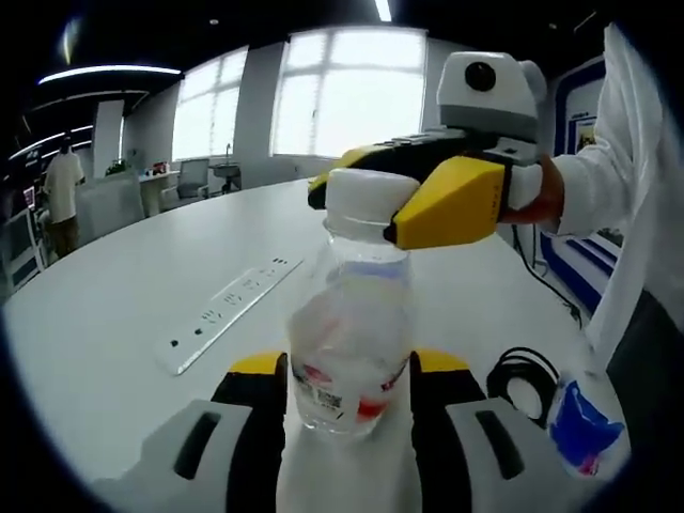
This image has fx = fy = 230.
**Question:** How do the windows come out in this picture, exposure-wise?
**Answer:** Very bright and overexposed

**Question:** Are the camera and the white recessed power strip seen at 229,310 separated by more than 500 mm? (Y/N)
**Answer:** N.

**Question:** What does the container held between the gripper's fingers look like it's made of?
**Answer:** Clear plastic

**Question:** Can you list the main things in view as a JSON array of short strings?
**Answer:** ["clear jar with a white lid", "black, grey and yellow gripper fingers", "second yellow and black gripper", "power strip", "white table", "coiled black cable", "blue packet", "office chairs", "windows", "standing person", "person's arm in a white sleeve"]

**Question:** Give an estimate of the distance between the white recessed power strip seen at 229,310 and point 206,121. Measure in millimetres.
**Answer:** Straight line: 3816 mm.

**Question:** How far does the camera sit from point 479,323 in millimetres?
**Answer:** Looks like 275 mm.

